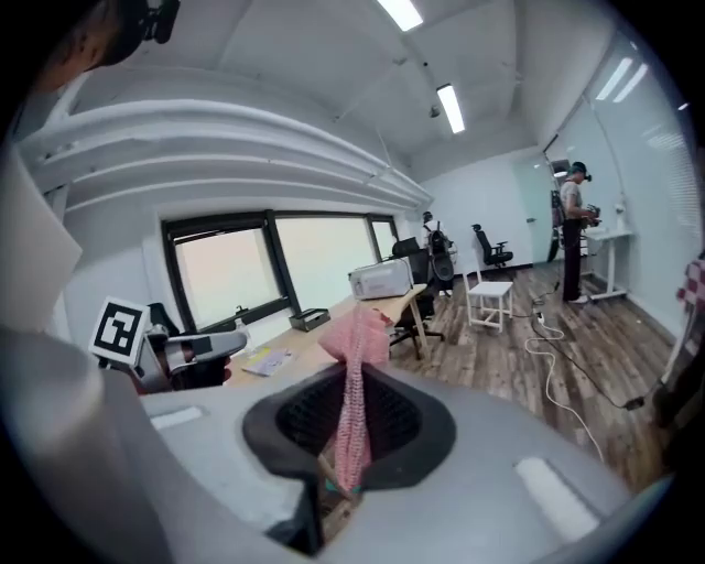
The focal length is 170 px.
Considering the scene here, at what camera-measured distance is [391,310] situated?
0.99 m

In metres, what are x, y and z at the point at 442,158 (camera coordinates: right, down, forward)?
(2.118, -2.982, 3.184)

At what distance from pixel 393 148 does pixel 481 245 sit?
291.1 centimetres

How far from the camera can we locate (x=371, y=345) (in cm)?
11.5

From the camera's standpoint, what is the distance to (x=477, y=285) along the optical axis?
171.9 cm

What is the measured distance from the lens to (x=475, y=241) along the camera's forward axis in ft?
10.53

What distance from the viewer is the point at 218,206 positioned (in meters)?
1.00

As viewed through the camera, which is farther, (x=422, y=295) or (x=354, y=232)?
(x=354, y=232)

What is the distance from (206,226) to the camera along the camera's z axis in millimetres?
1031

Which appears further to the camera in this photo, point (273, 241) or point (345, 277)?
point (345, 277)

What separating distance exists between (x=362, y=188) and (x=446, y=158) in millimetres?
2805

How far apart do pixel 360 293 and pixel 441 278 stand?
2037mm

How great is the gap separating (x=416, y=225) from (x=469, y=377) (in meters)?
3.59

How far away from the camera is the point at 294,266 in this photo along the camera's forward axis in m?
1.71

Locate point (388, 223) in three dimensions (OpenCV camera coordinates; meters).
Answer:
(0.719, -1.242, 3.376)

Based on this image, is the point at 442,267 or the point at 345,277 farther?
the point at 442,267

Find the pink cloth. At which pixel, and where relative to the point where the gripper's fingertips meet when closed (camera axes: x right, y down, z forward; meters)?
(357, 381), offset (0.009, 0.011, -0.010)

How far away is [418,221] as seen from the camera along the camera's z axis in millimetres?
3948
